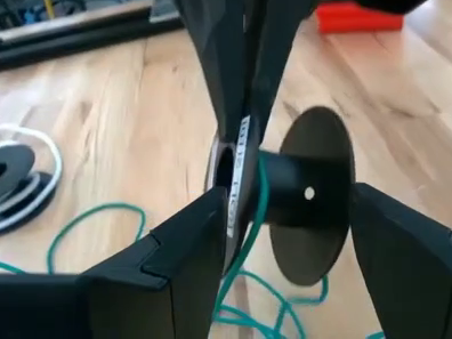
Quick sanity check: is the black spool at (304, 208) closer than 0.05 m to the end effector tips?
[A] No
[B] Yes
B
